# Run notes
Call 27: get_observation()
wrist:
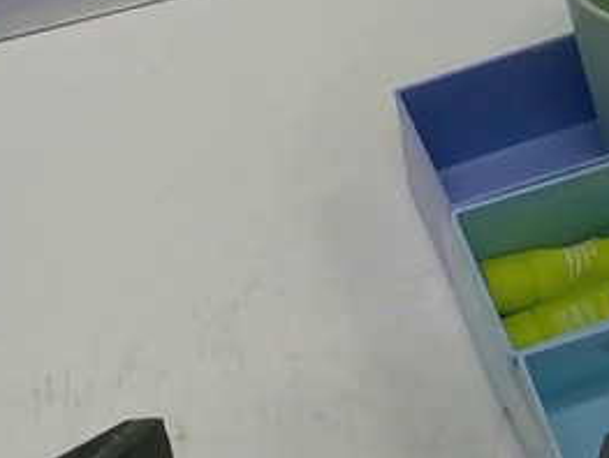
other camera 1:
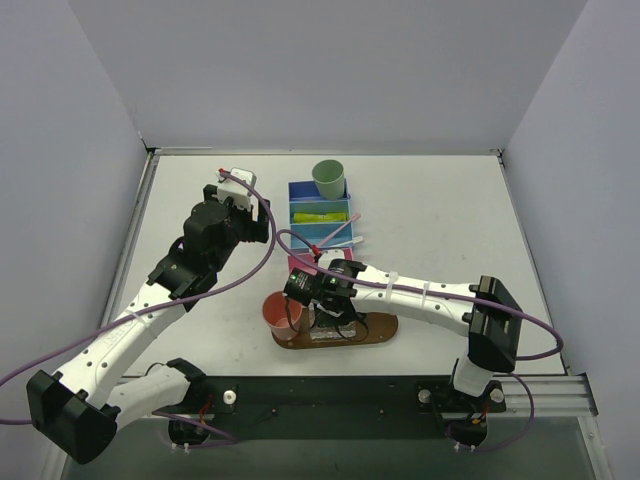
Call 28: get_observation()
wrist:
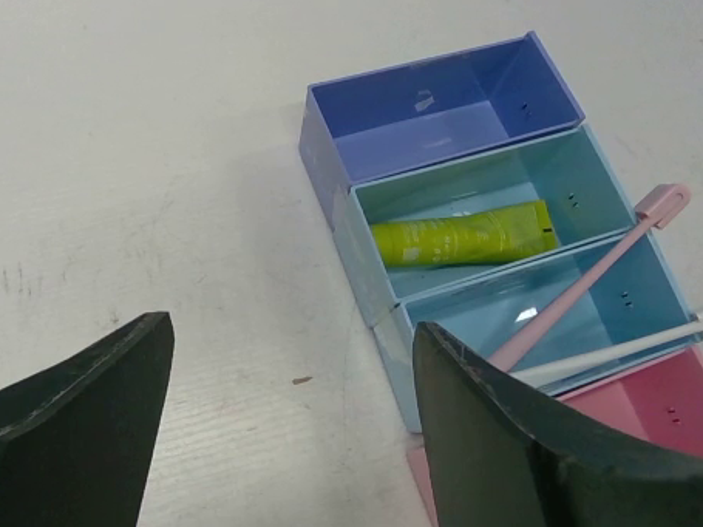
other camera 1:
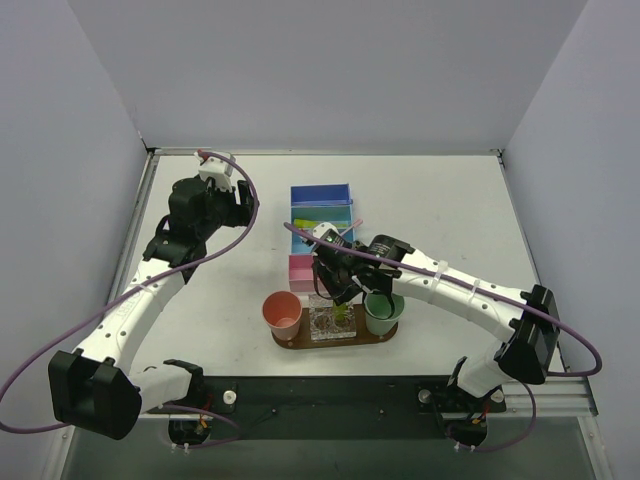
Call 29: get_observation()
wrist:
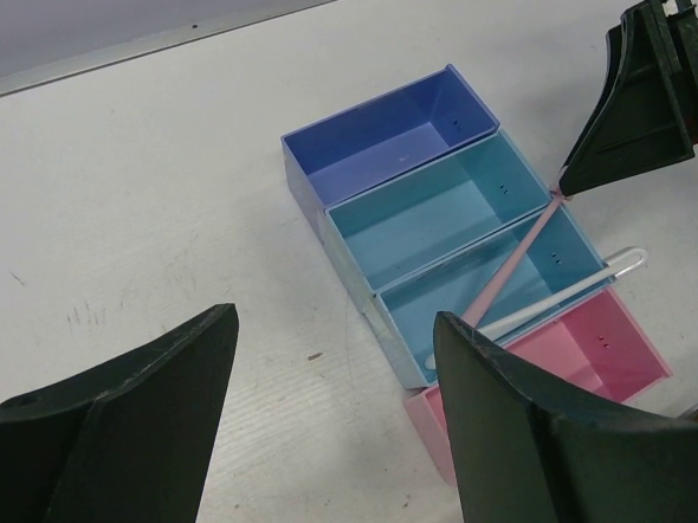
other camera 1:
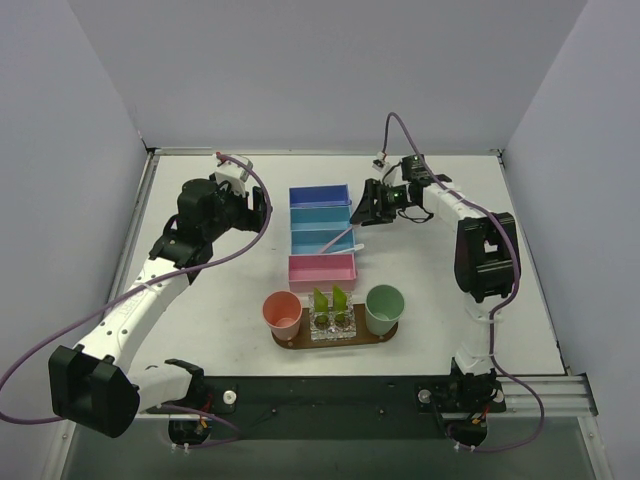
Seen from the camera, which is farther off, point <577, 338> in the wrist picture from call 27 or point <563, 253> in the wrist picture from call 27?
point <563, 253> in the wrist picture from call 27
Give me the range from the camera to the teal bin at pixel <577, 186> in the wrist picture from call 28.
roughly 417 mm
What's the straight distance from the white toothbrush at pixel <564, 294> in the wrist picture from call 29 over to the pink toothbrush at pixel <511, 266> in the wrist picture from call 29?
roughly 43 mm
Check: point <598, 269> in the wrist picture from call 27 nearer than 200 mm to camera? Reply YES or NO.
NO
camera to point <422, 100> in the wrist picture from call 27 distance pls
roughly 442 mm
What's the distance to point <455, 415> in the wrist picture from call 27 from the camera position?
roughly 420 mm
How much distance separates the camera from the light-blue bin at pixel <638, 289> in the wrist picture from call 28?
roughly 395 mm
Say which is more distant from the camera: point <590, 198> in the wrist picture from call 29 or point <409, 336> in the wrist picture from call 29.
point <590, 198> in the wrist picture from call 29
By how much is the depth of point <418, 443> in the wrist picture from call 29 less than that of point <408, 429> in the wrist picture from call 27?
56 mm
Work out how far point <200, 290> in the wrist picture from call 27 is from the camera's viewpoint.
roughly 479 mm
